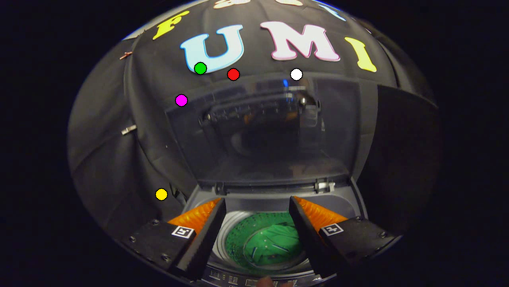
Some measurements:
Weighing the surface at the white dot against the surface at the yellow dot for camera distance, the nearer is the surface at the white dot.
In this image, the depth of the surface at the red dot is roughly 506 mm.
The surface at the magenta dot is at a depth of 585 mm.
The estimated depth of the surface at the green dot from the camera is 485 mm.
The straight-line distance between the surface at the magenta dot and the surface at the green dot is 233 mm.
